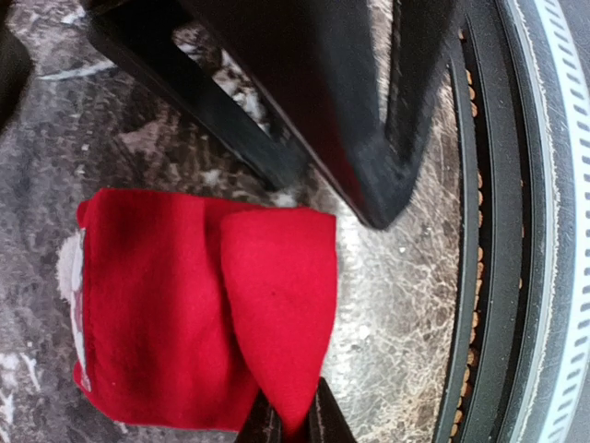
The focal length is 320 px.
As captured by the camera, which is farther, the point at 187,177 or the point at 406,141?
the point at 187,177

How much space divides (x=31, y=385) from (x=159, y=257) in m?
0.09

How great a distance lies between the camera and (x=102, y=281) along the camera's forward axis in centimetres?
9.5

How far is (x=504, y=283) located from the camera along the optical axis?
120 mm

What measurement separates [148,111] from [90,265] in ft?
0.19

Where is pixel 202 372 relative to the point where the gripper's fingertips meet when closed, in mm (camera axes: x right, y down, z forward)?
(-30, -2, 5)

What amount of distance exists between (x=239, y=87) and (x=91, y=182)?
6.5 centimetres

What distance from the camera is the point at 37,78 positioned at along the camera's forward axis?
3.85 inches

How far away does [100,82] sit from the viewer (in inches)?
4.01

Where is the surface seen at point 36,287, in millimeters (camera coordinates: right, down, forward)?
(-99, 26, 96)

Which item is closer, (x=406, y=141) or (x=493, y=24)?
(x=406, y=141)

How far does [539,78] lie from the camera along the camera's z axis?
0.12 m

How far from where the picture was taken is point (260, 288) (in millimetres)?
78

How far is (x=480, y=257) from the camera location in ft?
0.41

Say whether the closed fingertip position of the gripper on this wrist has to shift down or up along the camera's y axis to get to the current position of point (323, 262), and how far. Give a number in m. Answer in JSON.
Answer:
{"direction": "up", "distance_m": 0.041}

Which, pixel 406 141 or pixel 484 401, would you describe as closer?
pixel 406 141

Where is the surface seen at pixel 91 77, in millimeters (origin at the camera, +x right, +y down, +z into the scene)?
(-78, -58, 101)

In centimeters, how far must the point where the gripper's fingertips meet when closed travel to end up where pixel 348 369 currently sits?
2.9

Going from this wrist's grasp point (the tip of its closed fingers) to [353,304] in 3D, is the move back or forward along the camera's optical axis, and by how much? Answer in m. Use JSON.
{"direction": "forward", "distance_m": 0.020}

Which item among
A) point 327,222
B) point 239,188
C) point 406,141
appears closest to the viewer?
point 406,141

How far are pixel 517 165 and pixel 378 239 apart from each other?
84 millimetres

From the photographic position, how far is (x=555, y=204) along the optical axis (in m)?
0.12

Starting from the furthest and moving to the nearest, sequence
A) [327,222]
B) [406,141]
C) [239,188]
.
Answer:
[239,188], [327,222], [406,141]

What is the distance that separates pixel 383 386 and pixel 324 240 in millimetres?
72

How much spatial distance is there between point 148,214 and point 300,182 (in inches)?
2.09

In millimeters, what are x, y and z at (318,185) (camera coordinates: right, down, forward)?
(11, -13, 111)

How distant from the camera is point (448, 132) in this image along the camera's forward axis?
118mm
